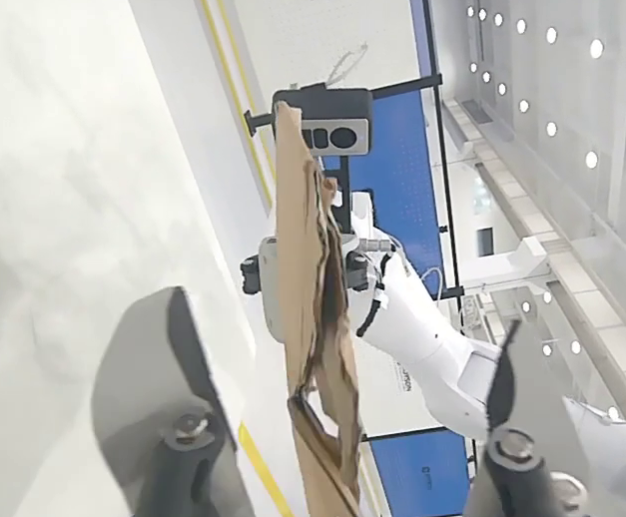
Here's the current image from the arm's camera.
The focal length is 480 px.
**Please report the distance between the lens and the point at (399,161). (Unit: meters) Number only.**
3.011

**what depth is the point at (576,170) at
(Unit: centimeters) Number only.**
637.3

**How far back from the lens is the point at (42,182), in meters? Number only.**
0.349

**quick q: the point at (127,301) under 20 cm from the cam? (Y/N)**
N

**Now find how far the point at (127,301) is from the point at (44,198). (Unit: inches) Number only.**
4.1

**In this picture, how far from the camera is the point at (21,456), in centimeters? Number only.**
26.6

